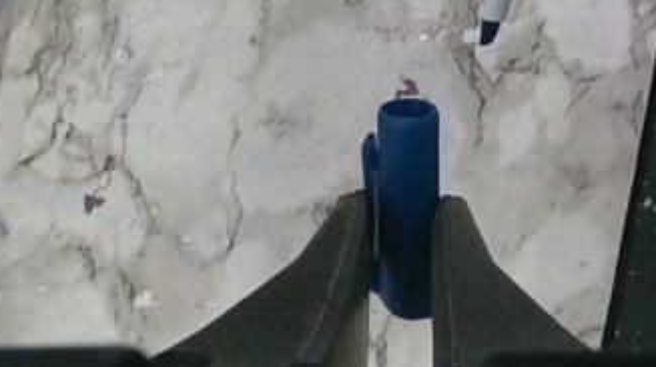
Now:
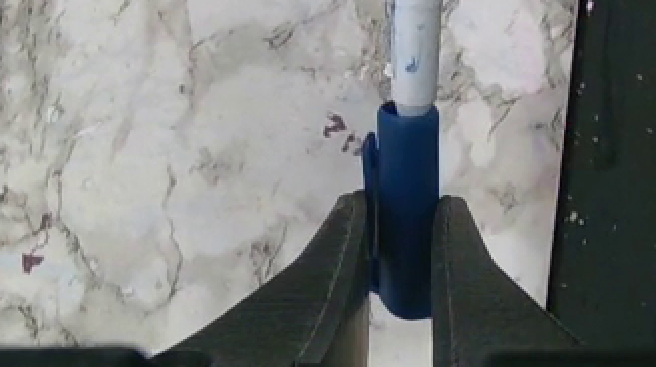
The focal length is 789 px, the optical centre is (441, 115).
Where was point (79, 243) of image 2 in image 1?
[141, 188]
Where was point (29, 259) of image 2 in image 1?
[90, 200]
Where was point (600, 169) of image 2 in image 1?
out of view
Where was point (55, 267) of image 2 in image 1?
[116, 210]
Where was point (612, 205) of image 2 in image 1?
out of view
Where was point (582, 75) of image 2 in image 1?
out of view
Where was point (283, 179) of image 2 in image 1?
[351, 140]
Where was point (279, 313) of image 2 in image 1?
on the gripper
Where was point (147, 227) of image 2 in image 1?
[210, 178]
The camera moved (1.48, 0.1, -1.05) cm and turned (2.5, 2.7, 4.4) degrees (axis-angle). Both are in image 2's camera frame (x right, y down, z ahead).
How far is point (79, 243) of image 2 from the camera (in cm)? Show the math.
In image 1: (141, 188)
Lens distortion: small
With the camera's turn undone = (141, 188) rotated by (-2.5, -2.7, -4.4) degrees = (104, 249)
Shift in x = 104 - 79 = 25 px
Pixels from centre = 104 - 441 = -337 px
Depth = (focal length × move right - pixels from centre × move ahead) / shift = (789 × 1.48 - (-337) × (-1.05)) / 25 = (1167.72 - 353.85) / 25 = 813.87 / 25 = 32.6 cm
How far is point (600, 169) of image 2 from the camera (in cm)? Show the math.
In image 1: out of view, so can't triangulate
Depth by eye ≈ 31.3 cm
